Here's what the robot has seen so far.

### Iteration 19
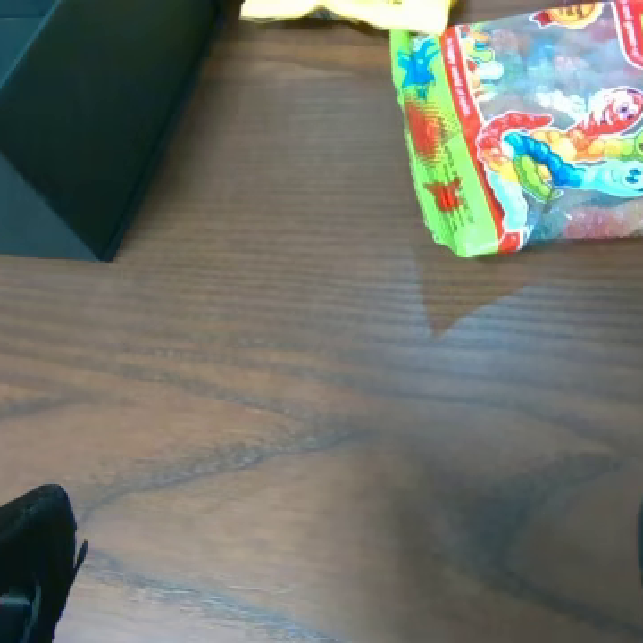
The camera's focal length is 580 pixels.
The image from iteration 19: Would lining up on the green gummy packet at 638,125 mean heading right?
Yep.

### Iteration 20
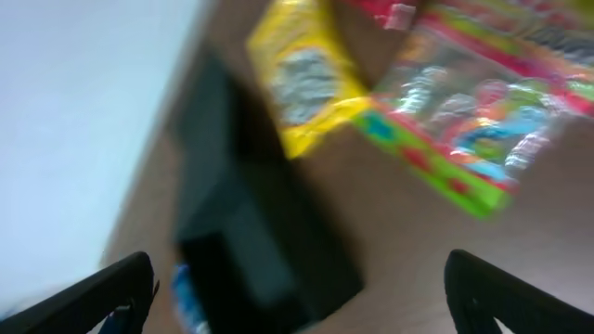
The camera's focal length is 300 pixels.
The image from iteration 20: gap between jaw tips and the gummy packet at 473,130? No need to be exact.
Approximately 19cm.
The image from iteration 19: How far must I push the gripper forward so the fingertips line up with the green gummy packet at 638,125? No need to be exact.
Approximately 15cm.
